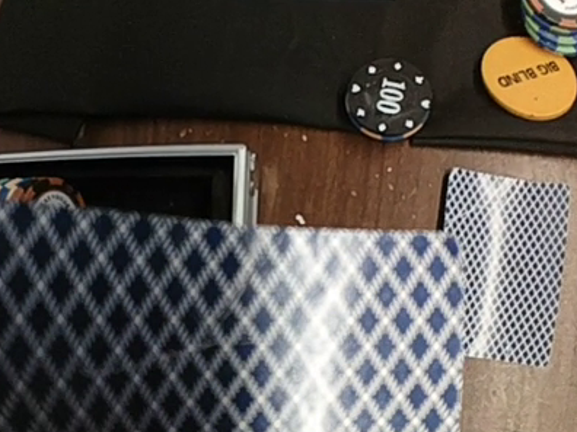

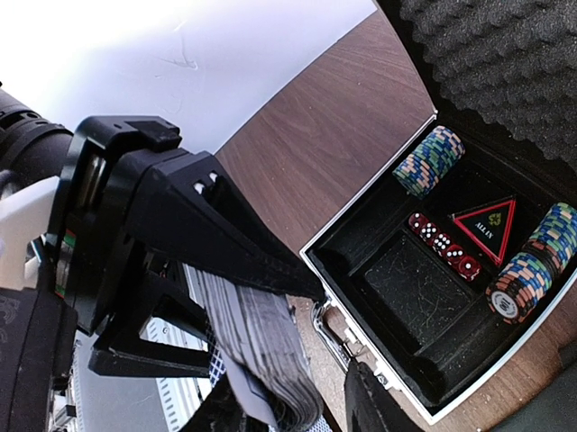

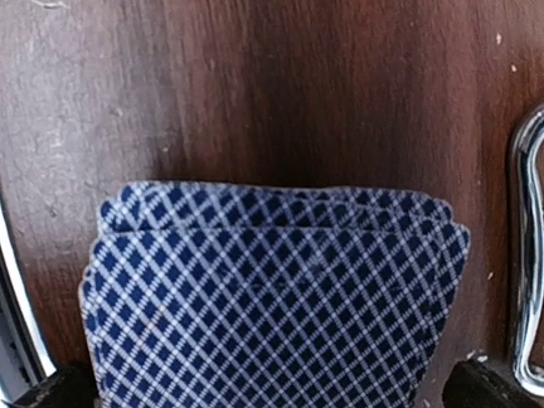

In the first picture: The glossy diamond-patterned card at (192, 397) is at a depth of 5 cm.
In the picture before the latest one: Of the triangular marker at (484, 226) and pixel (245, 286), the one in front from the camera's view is pixel (245, 286).
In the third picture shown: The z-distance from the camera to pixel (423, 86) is 10 cm.
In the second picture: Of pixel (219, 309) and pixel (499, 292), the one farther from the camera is pixel (499, 292).
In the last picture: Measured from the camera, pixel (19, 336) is 10 cm away.
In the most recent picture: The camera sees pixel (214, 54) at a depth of 9 cm.
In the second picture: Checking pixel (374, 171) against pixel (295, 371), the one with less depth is pixel (295, 371).
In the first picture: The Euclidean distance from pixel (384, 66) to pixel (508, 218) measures 9 cm.
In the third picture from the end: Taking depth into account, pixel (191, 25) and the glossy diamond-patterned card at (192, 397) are 24 cm apart.
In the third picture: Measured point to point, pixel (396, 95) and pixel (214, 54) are 4 cm apart.
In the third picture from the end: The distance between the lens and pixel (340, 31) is 24 cm.
